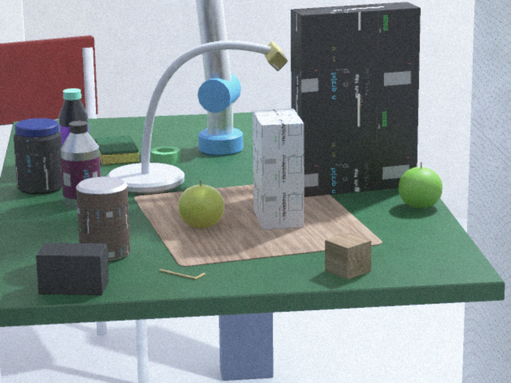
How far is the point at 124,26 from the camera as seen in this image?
5.19 meters

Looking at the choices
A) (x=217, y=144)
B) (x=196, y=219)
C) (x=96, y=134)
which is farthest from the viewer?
(x=96, y=134)

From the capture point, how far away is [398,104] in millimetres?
2311

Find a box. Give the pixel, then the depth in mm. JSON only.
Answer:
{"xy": [73, 269], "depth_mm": 1905}

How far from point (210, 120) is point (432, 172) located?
0.50 meters

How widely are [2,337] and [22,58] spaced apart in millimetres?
818

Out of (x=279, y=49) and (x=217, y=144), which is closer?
(x=279, y=49)

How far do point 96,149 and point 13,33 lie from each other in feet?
9.14

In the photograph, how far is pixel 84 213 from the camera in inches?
79.49

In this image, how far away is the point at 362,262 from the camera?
1.97m

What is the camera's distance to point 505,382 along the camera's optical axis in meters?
2.76

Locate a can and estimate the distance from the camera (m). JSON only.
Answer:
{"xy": [104, 215], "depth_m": 2.011}

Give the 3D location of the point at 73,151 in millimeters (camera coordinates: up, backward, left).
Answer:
(65, -2254, 293)

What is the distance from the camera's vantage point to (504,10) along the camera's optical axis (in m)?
2.65

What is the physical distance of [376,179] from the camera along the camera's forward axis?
2339 mm

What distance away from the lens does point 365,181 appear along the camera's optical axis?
233.5 centimetres

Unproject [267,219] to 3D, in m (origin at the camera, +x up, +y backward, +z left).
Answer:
(-0.042, -2.156, -0.019)

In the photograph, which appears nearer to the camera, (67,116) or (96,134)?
(67,116)

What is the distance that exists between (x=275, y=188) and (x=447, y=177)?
2.80 metres
